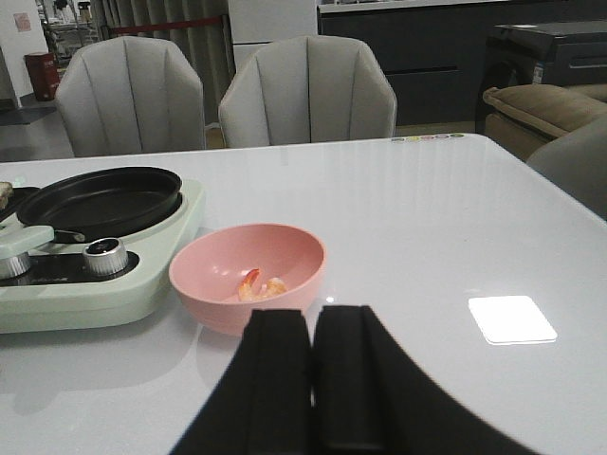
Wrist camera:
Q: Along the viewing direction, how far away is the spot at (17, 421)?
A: 330 millimetres
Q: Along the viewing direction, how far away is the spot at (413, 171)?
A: 726 millimetres
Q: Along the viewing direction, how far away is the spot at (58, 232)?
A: 431 millimetres
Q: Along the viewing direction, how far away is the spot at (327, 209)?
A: 621 millimetres
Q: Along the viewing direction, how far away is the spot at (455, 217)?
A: 577 millimetres
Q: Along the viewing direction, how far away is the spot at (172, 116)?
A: 1708 millimetres
